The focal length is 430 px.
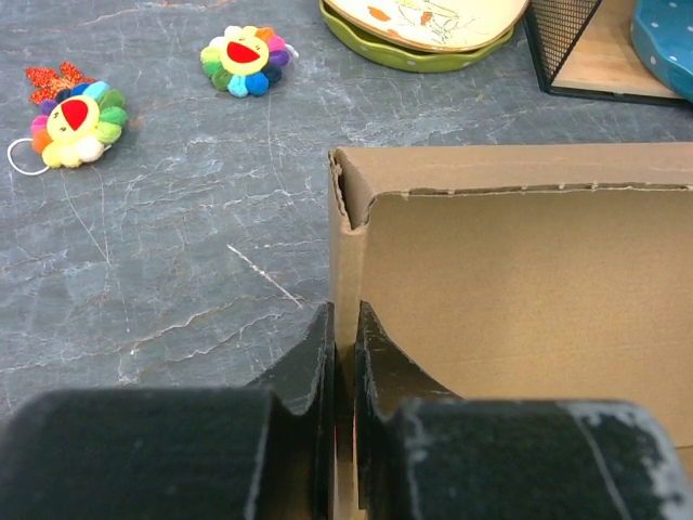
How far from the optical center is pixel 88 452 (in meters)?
0.031

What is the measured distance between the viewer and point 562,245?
171mm

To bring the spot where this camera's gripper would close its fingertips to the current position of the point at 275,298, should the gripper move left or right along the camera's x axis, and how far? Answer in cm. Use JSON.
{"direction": "left", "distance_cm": 4.7}

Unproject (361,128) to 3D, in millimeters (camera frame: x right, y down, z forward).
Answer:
(7, -108, 343)

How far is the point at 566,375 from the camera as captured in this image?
0.657ft

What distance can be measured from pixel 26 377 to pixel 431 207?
0.794ft

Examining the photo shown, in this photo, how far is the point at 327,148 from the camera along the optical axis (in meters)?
0.330

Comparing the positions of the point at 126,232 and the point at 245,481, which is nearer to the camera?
the point at 245,481

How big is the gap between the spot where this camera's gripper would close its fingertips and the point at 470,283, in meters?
0.056

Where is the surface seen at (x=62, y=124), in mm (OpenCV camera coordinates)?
(-204, -97, 296)

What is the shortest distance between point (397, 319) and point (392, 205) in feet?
0.157

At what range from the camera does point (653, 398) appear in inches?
8.56

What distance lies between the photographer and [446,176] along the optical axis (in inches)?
4.28

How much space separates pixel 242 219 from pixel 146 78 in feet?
0.534

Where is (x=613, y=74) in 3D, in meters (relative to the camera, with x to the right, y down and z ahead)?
(0.238, -0.171, 0.383)

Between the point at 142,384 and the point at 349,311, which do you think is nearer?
the point at 349,311

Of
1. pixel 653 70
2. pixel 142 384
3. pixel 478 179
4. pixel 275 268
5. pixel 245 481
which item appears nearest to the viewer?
pixel 245 481

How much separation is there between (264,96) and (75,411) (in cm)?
35.3

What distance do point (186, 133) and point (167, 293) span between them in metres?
0.133

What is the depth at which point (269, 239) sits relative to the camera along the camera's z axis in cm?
29.0

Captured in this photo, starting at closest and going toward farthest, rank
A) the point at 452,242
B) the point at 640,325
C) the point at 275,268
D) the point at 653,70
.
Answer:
1. the point at 452,242
2. the point at 640,325
3. the point at 275,268
4. the point at 653,70

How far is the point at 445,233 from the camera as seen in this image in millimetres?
164

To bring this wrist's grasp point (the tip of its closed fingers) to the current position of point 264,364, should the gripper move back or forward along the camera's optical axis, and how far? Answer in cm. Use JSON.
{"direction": "forward", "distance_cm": 10.2}

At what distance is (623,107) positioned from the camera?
15.15 inches

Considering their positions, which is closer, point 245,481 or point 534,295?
point 245,481

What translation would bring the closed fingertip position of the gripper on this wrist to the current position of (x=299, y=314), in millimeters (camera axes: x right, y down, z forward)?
(-32, 15, 118)

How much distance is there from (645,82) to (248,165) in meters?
0.362
